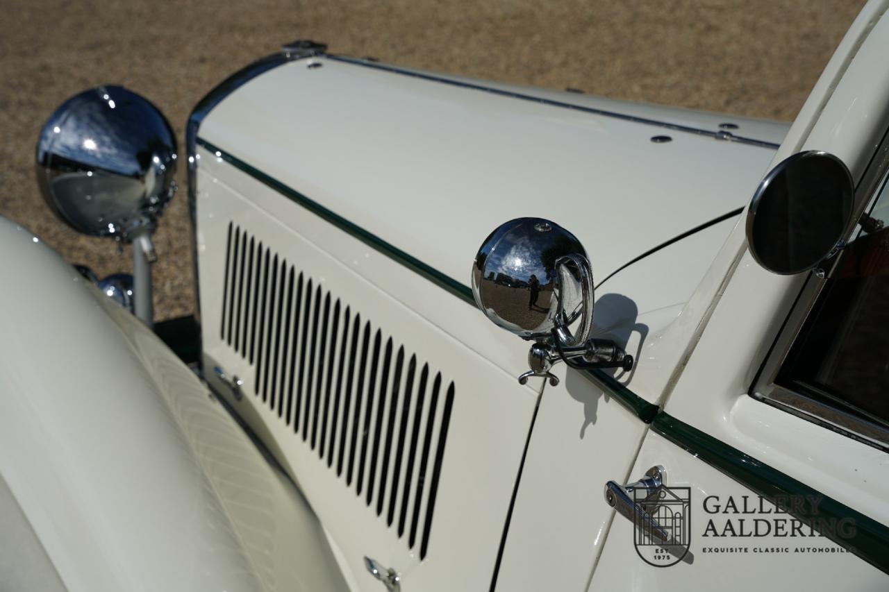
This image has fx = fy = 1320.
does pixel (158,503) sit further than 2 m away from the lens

no

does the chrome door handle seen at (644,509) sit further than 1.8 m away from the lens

no

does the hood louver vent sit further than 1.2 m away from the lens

yes

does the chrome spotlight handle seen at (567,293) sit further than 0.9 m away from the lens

yes

